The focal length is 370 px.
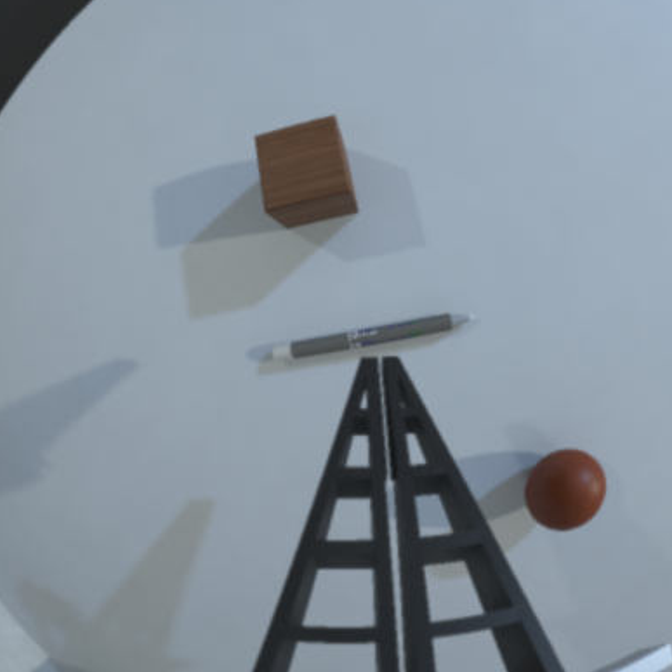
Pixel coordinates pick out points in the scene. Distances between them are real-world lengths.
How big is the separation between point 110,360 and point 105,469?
0.080m

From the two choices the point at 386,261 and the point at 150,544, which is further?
the point at 150,544

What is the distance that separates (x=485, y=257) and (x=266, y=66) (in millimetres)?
167

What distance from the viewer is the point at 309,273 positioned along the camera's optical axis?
0.598 feet

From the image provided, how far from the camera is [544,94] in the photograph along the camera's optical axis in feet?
0.507

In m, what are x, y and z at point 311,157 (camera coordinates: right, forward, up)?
(-0.011, 0.141, 0.073)

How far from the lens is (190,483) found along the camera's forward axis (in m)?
0.203

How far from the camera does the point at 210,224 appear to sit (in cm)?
18.8

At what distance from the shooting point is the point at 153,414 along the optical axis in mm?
203

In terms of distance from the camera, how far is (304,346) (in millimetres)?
177

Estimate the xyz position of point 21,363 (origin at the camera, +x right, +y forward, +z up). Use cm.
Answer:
(-24.9, 22.2, -3.0)

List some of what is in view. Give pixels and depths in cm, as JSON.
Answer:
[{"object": "block", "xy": [304, 172], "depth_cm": 14.2}, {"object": "pen", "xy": [368, 337], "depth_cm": 17.2}, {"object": "ball", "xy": [565, 490], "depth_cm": 13.5}]

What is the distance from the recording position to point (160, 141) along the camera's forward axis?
0.190 m

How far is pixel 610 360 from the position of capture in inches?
6.39

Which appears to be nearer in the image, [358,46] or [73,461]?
[358,46]

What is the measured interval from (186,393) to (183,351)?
0.077ft

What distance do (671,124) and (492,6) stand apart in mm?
141
